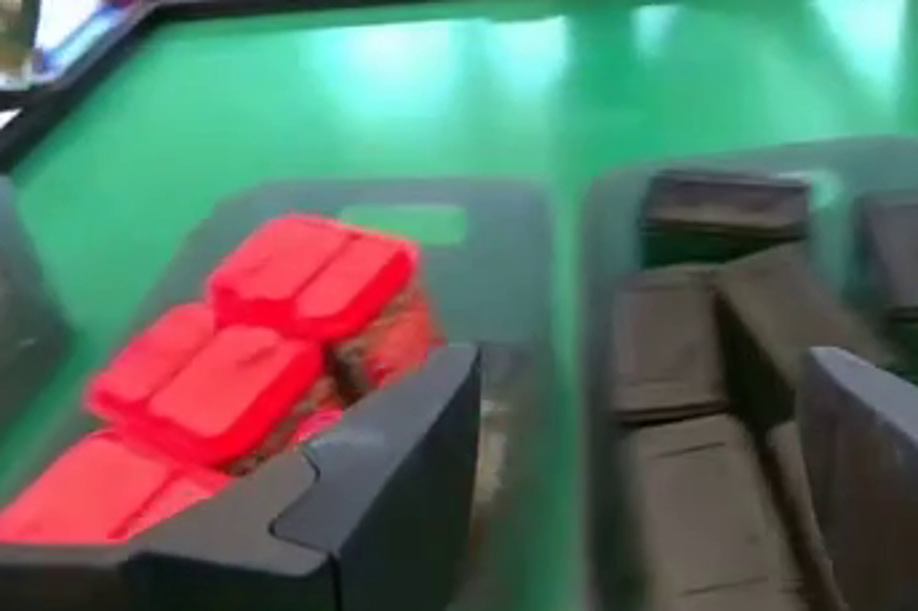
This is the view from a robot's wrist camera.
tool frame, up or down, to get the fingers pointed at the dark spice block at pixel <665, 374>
down
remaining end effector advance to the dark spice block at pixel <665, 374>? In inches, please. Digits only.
4.4
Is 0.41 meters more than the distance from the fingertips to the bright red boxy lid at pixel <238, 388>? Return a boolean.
true
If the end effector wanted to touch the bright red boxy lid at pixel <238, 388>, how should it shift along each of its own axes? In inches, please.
4.2 to the left; 2.9 down; 5.1 forward
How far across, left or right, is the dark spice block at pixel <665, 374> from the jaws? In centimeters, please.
1.7 to the right
